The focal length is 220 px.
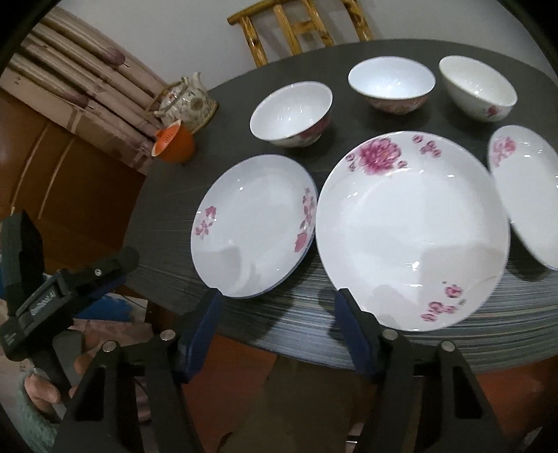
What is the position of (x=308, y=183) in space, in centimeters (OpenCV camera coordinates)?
(3.1, -5.6, 21.8)

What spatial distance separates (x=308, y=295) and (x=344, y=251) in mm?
57

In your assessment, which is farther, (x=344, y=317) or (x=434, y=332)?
(x=434, y=332)

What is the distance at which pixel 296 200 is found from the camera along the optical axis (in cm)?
23.8

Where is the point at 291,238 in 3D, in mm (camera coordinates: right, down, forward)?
(15, 1, 230)

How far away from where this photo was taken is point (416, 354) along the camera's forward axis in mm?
62

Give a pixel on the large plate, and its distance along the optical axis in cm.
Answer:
(412,230), 17.4 cm

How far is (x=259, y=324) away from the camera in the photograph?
0.725ft

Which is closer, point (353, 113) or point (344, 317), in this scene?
point (344, 317)

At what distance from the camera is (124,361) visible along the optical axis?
0.06m

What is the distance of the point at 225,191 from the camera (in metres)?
0.28

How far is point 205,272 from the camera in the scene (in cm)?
24.6

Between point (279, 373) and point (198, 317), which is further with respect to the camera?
point (279, 373)

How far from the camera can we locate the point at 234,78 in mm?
484

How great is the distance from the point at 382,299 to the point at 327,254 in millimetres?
62

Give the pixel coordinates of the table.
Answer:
(453, 335)

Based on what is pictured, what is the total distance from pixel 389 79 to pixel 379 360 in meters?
0.33

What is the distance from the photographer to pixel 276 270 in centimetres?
21.7

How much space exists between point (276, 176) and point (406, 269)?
7.07 inches
